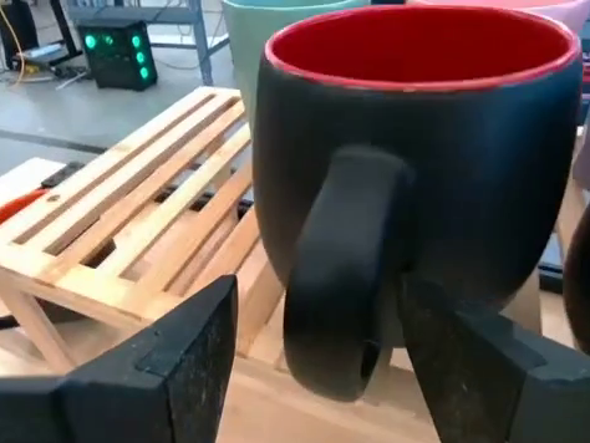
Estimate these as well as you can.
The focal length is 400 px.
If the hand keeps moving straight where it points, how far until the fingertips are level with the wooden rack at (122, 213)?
13.3 cm
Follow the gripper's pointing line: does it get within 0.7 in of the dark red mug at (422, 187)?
No
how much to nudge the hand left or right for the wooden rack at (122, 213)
10.8 cm left
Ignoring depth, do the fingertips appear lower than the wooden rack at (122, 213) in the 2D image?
Yes
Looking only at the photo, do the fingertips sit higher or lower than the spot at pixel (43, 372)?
Higher
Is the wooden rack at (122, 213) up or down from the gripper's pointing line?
Down
